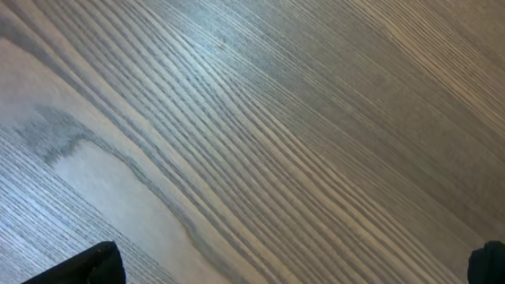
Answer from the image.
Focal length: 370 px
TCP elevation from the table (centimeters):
21.1
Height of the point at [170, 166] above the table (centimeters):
0.0
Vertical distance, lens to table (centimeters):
31.0
